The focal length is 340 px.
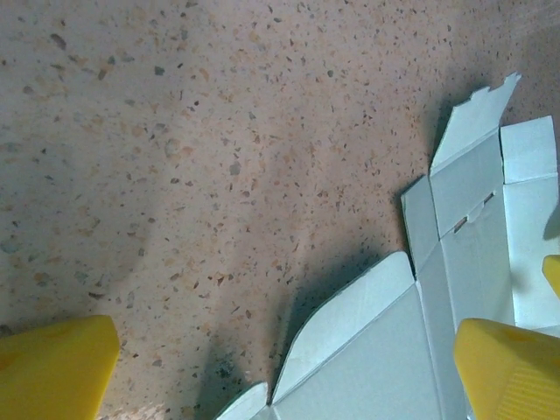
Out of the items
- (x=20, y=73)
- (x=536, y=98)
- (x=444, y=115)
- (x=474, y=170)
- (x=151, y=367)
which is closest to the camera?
(x=20, y=73)

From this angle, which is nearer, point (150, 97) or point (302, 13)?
point (150, 97)

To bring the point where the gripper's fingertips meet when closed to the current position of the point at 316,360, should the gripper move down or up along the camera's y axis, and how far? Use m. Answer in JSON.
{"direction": "down", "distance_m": 0.031}

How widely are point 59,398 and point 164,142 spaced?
7.0 cm

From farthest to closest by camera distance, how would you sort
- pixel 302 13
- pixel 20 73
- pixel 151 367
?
pixel 302 13 → pixel 151 367 → pixel 20 73

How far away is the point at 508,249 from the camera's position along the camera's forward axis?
0.292 m

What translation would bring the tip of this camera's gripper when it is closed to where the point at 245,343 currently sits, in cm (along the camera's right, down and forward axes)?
(-1.4, 1.6, 3.5)

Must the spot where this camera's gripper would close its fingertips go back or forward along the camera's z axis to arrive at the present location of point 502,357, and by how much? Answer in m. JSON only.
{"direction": "back", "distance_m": 0.019}

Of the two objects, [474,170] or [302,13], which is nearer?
[302,13]

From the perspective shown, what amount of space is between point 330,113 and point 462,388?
223 millimetres

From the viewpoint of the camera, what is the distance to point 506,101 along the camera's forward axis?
9.41 inches

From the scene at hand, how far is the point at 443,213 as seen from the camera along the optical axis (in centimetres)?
21.2

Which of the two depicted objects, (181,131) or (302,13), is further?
(302,13)

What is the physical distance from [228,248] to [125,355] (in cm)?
4.6

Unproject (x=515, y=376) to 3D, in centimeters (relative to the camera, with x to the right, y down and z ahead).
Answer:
(4.9, 3.5, 7.0)

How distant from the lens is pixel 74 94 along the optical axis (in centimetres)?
9.0

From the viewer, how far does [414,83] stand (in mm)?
184

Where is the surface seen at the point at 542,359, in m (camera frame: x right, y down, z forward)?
(0.052, 0.030, 0.067)

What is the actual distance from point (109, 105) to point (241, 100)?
0.143 ft

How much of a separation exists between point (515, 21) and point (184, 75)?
28.4 cm

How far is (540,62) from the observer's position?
0.303m

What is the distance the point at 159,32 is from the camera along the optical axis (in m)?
0.102

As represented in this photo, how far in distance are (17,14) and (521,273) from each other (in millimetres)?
363

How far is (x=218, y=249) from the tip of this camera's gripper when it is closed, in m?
0.040

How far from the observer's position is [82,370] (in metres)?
0.080

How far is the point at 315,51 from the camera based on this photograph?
0.459 feet

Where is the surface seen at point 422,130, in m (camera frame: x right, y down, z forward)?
(0.081, -0.045, 0.192)
